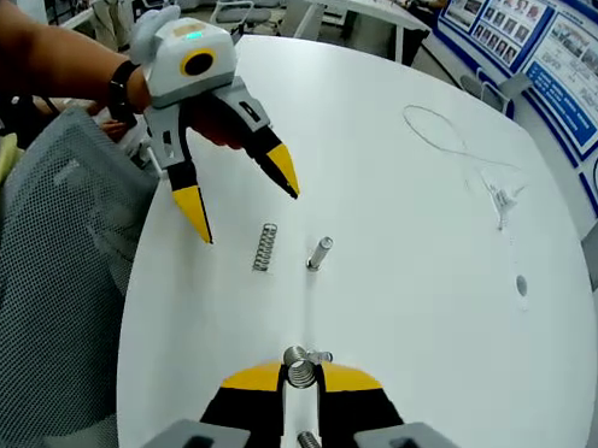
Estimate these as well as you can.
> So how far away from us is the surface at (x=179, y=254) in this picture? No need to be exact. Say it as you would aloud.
Two hundred sixty millimetres
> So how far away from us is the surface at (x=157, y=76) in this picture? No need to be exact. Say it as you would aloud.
One hundred forty-three millimetres
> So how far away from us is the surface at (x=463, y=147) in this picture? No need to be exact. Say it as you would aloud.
Four hundred sixty-eight millimetres
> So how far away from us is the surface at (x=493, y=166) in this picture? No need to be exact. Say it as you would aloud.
Four hundred sixty-seven millimetres
